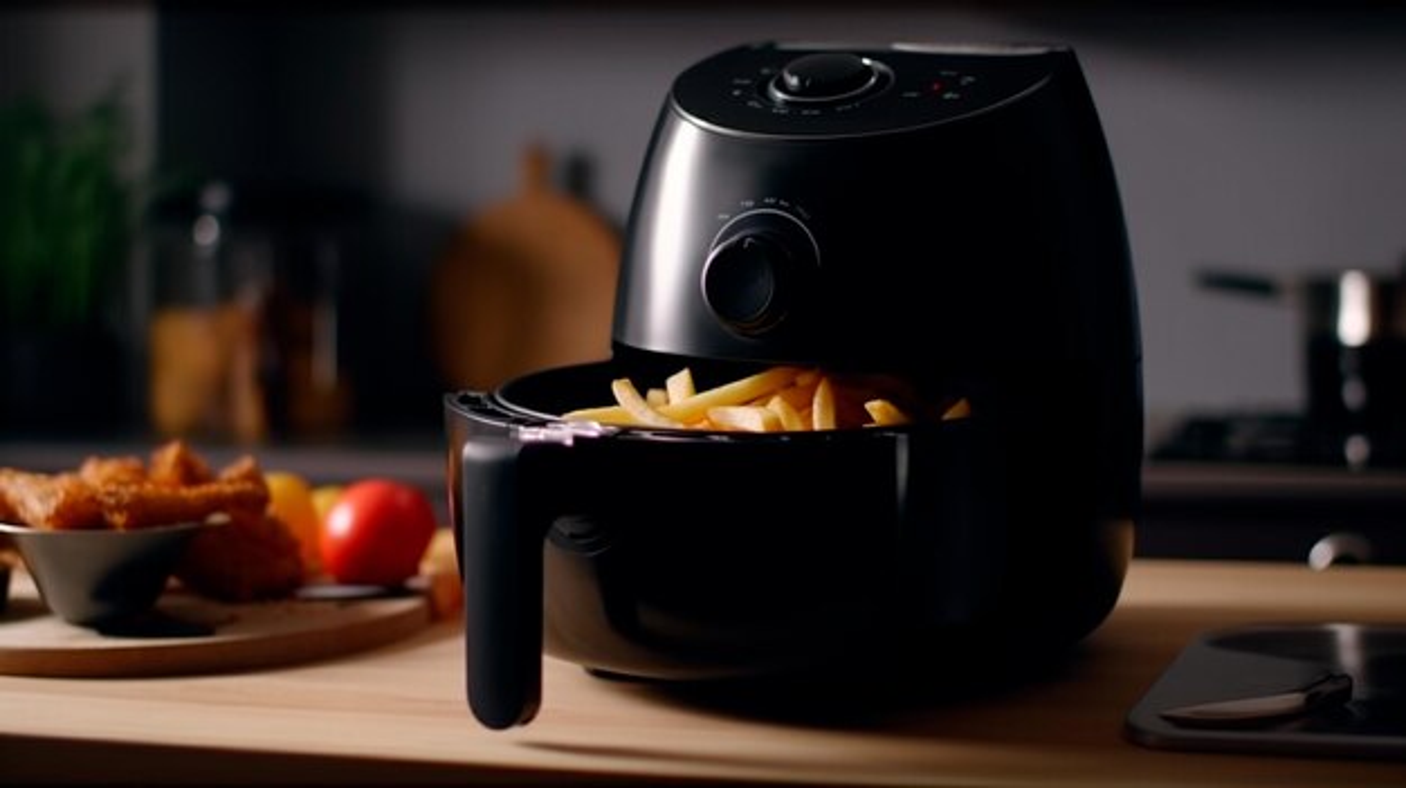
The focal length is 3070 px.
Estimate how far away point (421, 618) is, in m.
1.623
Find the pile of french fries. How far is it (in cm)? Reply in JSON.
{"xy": [755, 402], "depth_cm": 147.0}
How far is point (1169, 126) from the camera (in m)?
3.250
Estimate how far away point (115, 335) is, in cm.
323.9
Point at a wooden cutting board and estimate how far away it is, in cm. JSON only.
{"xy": [524, 286], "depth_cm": 340.4}
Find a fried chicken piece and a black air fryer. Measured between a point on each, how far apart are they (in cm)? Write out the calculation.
Fried chicken piece: at (180, 501), depth ≈ 158.3 cm
Black air fryer: at (836, 286), depth ≈ 145.8 cm
Offset across the image ≈ 35.0 cm
Depth offset = 158.3 - 145.8 = 12.5 cm
Total distance = √(offset across the image² + depth offset²) = √(35.0² + 12.5²) = 37.2 cm
